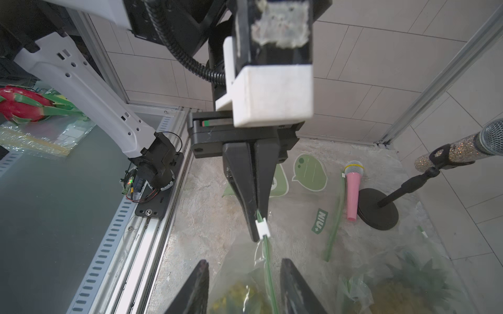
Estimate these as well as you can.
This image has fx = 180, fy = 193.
The lateral move that lines the hand up with the white slider at pixel (262,227) is 1.3 cm right.
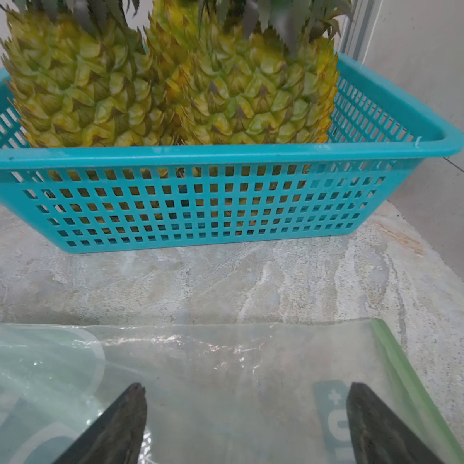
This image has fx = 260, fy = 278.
The lateral move that lines the hand up with the basket at pixel (186,201) is 4.7 cm left.
